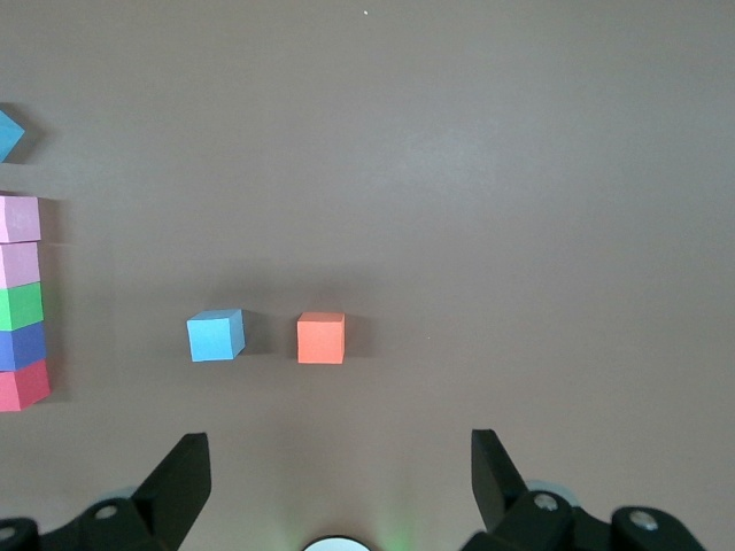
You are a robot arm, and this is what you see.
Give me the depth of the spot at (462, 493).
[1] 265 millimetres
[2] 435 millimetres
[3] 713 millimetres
3
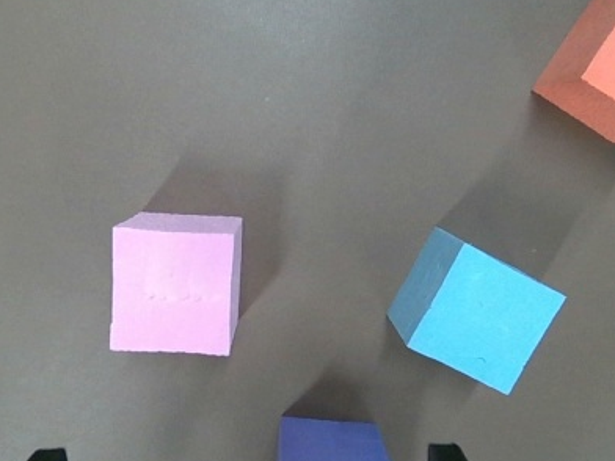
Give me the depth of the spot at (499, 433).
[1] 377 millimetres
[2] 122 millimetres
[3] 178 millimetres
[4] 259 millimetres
1
